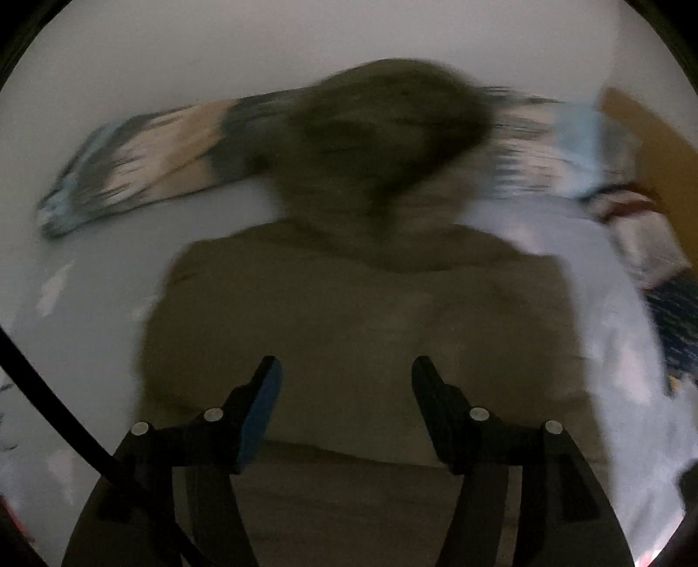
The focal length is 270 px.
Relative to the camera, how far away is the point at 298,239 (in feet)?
1.10

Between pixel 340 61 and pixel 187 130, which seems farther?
pixel 340 61

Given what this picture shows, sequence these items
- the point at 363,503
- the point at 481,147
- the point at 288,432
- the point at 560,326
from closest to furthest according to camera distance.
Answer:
the point at 363,503, the point at 288,432, the point at 560,326, the point at 481,147

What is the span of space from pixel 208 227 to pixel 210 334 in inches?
9.29

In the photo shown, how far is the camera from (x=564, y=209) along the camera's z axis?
462 mm

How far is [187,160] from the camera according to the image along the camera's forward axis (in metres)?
0.45

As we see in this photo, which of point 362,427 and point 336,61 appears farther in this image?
point 336,61

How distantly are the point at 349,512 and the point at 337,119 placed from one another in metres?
0.43

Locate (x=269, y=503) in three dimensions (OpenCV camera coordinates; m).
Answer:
(-0.060, 0.163, 0.152)

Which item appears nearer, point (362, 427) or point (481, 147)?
point (362, 427)

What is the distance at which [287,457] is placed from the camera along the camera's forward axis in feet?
0.58

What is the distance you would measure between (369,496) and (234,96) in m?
1.12

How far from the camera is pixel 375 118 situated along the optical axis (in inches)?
12.76

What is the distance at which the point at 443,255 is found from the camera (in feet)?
1.06

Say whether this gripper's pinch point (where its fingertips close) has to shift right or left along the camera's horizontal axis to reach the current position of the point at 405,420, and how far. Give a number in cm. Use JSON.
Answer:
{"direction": "right", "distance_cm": 4.7}

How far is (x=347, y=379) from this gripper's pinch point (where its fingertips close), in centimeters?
10.1

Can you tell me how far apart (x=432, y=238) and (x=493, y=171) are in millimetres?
264

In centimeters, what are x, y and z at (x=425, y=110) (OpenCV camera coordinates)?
(11.2, -26.2, 31.3)

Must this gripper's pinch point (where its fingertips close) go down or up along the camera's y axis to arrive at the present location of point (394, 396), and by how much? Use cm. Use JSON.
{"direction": "down", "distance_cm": 5.4}

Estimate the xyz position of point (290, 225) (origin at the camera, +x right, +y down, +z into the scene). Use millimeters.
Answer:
(-79, -90, 353)

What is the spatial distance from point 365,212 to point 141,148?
0.59 meters

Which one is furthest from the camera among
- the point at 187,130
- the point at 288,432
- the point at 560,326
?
the point at 187,130

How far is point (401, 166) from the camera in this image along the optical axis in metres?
0.37

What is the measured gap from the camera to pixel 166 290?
0.872 feet

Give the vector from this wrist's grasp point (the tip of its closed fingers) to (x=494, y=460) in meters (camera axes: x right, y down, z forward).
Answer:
(0.041, 0.012, -0.075)

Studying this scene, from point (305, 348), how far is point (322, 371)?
2.9 cm

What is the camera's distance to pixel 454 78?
0.835 ft
